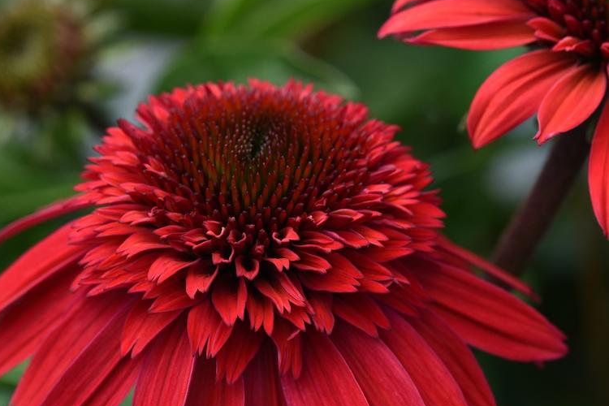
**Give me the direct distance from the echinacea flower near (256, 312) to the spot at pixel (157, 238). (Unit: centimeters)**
About 1.9 cm

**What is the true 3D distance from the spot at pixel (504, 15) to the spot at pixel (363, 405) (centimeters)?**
About 6.2 cm

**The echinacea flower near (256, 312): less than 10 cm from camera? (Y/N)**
N

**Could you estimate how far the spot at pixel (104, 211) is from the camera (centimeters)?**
About 19.9 cm

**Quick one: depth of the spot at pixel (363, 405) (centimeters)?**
About 18.6 cm

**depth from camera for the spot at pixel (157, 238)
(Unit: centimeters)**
About 19.7 cm

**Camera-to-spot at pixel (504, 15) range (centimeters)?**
About 20.3 cm

